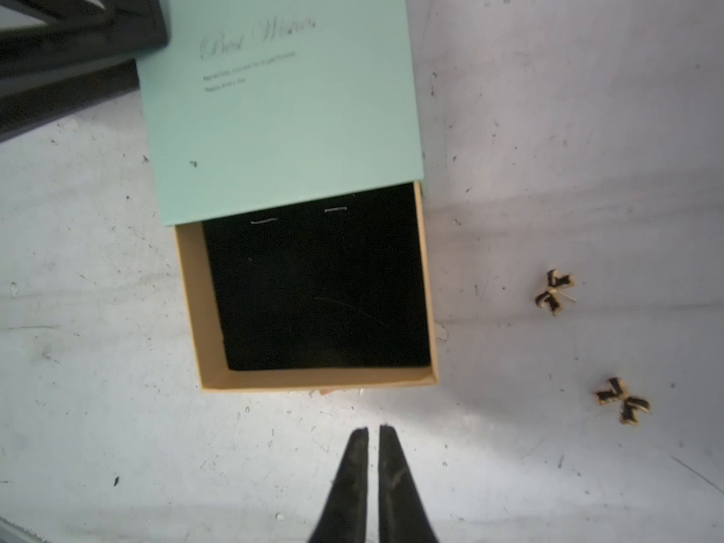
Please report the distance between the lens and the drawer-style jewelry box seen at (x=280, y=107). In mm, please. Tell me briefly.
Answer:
100mm.
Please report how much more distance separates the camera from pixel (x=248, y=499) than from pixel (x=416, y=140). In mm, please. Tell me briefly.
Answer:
63mm, approximately.
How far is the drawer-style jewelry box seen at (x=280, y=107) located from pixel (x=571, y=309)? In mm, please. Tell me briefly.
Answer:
124mm
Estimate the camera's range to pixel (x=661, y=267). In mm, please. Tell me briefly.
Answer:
104mm, roughly.
